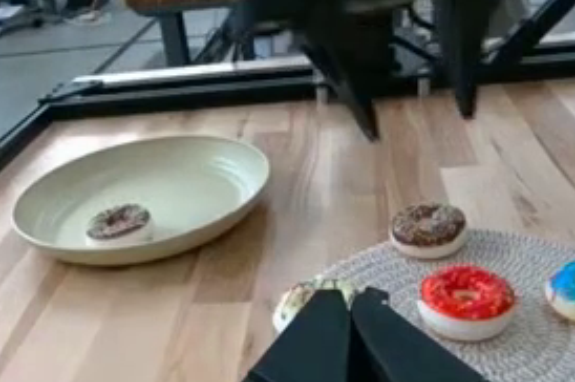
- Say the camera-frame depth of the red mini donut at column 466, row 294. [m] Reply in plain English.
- The red mini donut at column 466, row 294 lies at roughly 0.363 meters from the camera.
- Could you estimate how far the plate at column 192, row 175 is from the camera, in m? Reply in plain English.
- Looking through the camera, the plate at column 192, row 175 is about 0.598 meters away.
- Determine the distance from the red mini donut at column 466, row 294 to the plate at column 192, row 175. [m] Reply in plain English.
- Between the red mini donut at column 466, row 294 and the plate at column 192, row 175, the distance is 0.306 meters.
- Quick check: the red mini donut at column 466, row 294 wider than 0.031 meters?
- Yes.
